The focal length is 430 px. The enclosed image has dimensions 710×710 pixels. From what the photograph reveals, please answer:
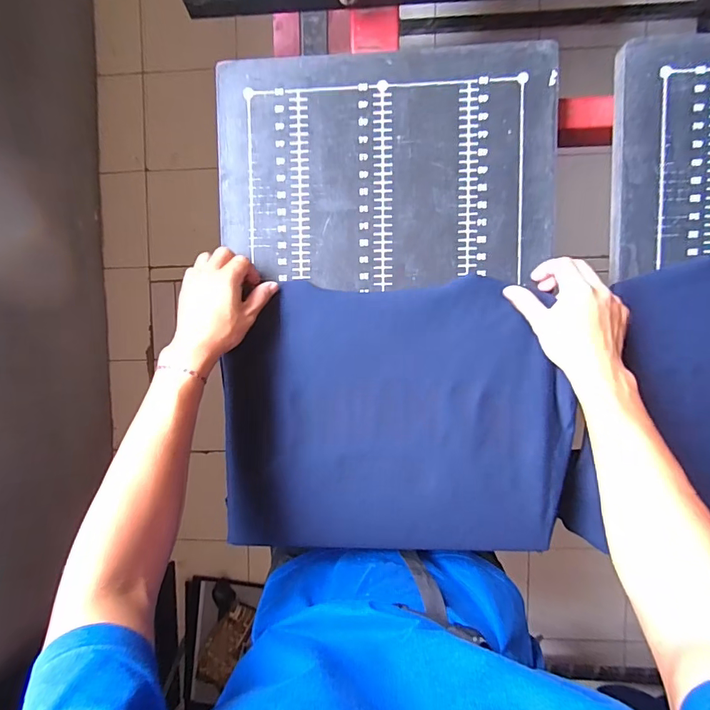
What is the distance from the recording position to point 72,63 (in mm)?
1296

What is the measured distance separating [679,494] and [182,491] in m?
0.450

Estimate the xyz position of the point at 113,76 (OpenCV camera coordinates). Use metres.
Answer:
(-0.821, -0.940, 1.411)

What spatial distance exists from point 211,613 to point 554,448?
55.50 inches

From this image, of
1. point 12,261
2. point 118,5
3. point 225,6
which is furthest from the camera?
point 118,5

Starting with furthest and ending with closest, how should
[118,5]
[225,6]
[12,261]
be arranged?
[118,5], [12,261], [225,6]

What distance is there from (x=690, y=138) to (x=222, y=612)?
5.505ft

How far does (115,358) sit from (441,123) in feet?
4.397

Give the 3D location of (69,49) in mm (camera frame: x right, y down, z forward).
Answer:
(-886, -944, 1282)

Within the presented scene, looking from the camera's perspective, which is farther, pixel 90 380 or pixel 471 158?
pixel 90 380

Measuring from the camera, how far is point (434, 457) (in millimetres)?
538

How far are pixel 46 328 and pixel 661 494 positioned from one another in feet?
4.859

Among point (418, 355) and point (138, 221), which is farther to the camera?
point (138, 221)

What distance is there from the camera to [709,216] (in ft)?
1.760

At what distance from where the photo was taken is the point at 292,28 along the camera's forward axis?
623mm

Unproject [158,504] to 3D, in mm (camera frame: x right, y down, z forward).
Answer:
(-177, 135, 367)

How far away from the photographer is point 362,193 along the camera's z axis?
20.59 inches

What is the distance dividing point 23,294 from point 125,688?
125.2 centimetres

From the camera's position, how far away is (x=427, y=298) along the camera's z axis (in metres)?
0.526

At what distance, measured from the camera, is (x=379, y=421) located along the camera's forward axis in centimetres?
52.9

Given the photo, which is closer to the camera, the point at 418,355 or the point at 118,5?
the point at 418,355

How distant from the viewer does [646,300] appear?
0.543 m

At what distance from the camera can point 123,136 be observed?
4.610 ft
